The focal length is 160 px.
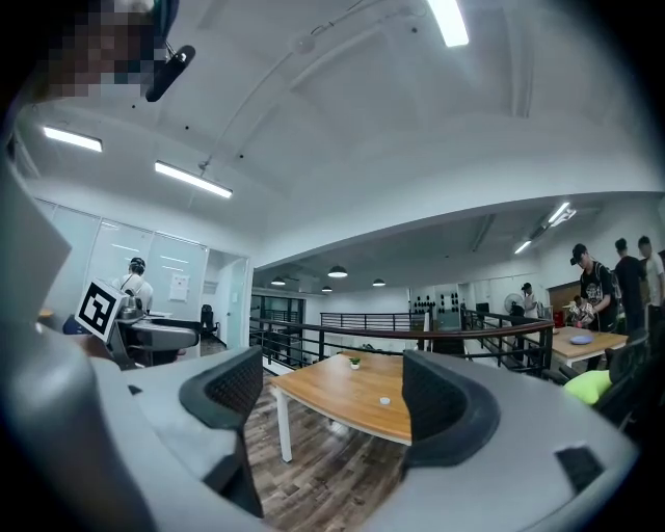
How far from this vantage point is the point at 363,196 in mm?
2017

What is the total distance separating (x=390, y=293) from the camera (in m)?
7.191

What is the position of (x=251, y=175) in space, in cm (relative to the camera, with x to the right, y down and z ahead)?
(-156.0, -191.3, 258.8)

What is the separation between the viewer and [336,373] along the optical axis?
1045mm

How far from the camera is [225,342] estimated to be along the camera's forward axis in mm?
3787

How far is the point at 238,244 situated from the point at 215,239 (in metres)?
0.519

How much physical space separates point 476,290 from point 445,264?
2000mm

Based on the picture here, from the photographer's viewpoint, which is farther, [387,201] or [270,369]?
[270,369]

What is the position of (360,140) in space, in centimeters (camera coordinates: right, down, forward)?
(45.1, -212.7, 207.3)

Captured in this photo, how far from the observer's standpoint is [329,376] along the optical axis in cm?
99.3

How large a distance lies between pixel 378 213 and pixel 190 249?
10.959 feet

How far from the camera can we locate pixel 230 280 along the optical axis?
13.236ft

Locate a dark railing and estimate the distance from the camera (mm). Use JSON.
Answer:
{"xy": [396, 333], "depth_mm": 1509}

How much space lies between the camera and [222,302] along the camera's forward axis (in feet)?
13.594

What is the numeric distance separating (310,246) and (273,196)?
171.9 centimetres

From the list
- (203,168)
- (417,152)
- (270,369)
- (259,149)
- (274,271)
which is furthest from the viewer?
(274,271)

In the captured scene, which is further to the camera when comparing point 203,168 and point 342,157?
point 342,157

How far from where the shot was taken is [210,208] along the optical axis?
106.50 inches
